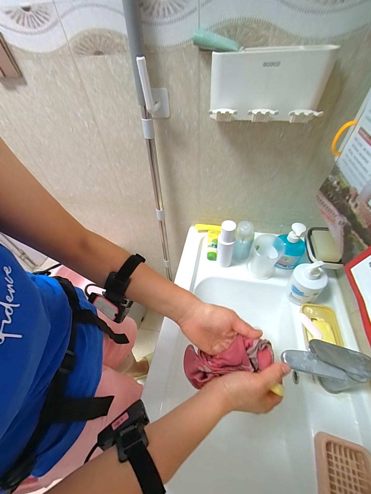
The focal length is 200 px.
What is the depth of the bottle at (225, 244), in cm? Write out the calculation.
Edge pixels: (228, 220), (223, 267)
Physical span ≈ 15.0 cm
Span in pixels = √((228 - 223)² + (267 - 220)²) = 47 px
Depth = focal length × physical span / span in pixels = 200 × 15.0 / 47 = 63.8 cm
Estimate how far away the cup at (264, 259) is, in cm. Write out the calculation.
Edge pixels: (272, 234), (260, 279)
Physical span ≈ 14.8 cm
Span in pixels = √((272 - 260)² + (279 - 234)²) = 47 px
Depth = focal length × physical span / span in pixels = 200 × 14.8 / 47 = 63.0 cm
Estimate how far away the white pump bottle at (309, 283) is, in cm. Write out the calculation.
Edge pixels: (301, 263), (301, 305)
Physical span ≈ 11.4 cm
Span in pixels = 305 - 263 = 42 px
Depth = focal length × physical span / span in pixels = 200 × 11.4 / 42 = 54.3 cm
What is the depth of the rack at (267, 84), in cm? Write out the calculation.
Edge pixels: (210, 84), (326, 84)
Physical span ≈ 24.4 cm
Span in pixels = 326 - 210 = 116 px
Depth = focal length × physical span / span in pixels = 200 × 24.4 / 116 = 42.1 cm
